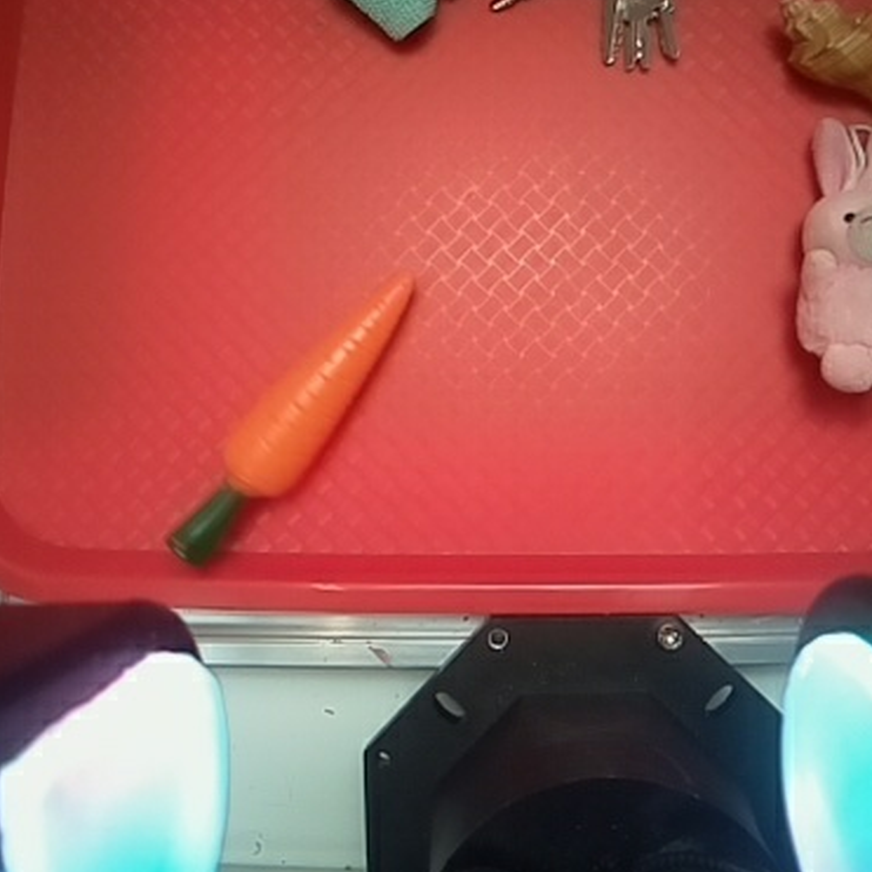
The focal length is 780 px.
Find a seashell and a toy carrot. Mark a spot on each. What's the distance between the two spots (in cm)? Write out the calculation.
Seashell: at (856, 55), depth ≈ 28.3 cm
Toy carrot: at (306, 412), depth ≈ 28.4 cm
Offset in the image plane ≈ 24.4 cm
Depth offset = 28.4 - 28.3 = 0.1 cm
Distance = √(offset in the image plane² + depth offset²) = √(24.4² + 0.1²) = 24.4 cm
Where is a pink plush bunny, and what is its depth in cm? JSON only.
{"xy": [861, 257], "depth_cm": 27.8}
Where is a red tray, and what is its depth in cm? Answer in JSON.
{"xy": [466, 527], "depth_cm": 29.3}
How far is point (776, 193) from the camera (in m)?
0.30
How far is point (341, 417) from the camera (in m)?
0.30
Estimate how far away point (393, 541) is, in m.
0.29
